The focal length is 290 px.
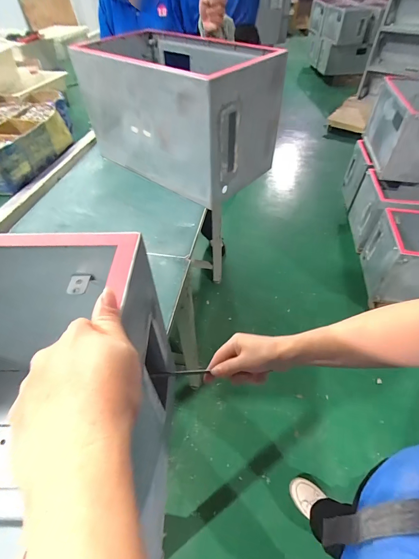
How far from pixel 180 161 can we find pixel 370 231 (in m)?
1.017

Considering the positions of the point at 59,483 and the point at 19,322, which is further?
the point at 19,322

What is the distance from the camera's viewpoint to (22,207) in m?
0.803

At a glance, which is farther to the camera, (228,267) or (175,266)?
(228,267)

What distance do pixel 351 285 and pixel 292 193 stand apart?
3.030 feet

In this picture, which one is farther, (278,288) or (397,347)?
(278,288)

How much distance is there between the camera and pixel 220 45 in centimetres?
82.4

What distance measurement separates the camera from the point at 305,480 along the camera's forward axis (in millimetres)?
968

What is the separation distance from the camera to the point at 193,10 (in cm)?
92.4

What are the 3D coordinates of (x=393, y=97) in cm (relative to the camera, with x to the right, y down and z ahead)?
(93.3, -92.7, 147.1)

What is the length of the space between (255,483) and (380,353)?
0.886 metres

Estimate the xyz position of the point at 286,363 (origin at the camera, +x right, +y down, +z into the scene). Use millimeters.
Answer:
(98, 106, 366)

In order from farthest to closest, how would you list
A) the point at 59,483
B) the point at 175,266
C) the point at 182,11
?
1. the point at 182,11
2. the point at 175,266
3. the point at 59,483

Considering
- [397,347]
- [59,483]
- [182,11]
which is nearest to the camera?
[59,483]

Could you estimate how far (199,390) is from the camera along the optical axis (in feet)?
3.867

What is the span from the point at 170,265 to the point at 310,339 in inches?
15.13

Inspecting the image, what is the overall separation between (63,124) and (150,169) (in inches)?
17.10

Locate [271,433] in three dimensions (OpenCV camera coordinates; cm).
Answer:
(23.1, 57.8, 108.4)

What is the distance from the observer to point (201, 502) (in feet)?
3.134

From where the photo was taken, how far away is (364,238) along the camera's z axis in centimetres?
145.2

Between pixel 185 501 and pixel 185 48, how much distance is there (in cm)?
145.7

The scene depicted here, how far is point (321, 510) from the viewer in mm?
884

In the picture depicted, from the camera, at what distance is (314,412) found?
1124mm
